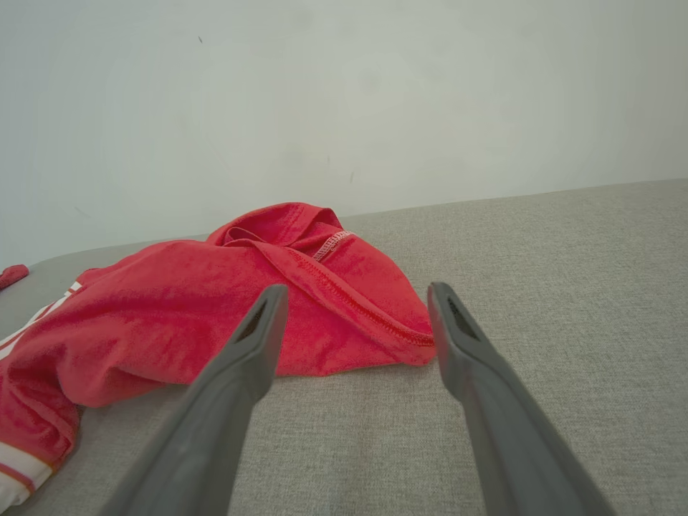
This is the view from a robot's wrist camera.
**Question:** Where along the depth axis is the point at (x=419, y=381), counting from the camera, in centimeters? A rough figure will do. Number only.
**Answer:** 19

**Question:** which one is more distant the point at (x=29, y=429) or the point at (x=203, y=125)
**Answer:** point at (x=203, y=125)

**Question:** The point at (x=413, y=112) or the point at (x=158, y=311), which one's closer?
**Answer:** point at (x=158, y=311)

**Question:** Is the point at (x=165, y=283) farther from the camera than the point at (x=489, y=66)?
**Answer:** No.

